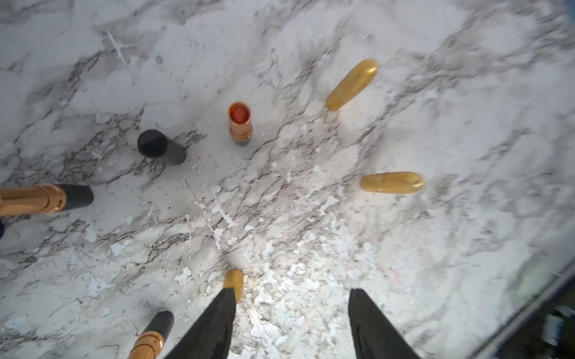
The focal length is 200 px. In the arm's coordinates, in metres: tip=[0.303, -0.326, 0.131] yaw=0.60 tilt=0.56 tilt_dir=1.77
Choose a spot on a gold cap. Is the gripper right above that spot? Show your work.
Gold cap: at (234, 279)
Going straight down, the gripper lands at: (263, 241)
Error right in the image ≈ -0.028 m
Error up in the image ≈ -0.029 m
Image right, in the arm's axes = (cos(yaw), sin(yaw)) = (cos(0.60), sin(0.60)) = (0.825, 0.565)
Image up, in the arm's axes = (-sin(yaw), cos(yaw)) = (-0.565, 0.825)
Move = error right × image right + error up × image up = -0.028 × (0.825, 0.565) + (-0.029) × (-0.565, 0.825) = (-0.007, -0.040) m
New position = tip + move = (0.303, -0.326) + (-0.007, -0.040) = (0.296, -0.366) m
Distance to move = √((-0.007)² + (-0.040)²) = 0.041 m
Lined up (within 0.02 m)? 0.041 ≥ 0.02, so no
